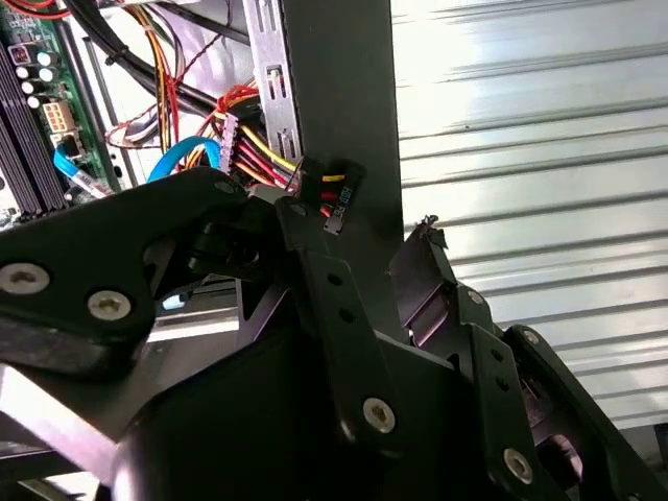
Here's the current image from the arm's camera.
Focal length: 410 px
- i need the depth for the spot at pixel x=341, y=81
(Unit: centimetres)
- 14.6 cm
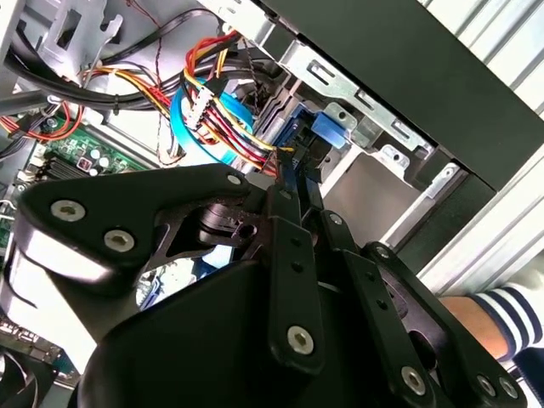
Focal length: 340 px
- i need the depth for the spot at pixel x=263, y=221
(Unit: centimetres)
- 10.5 cm
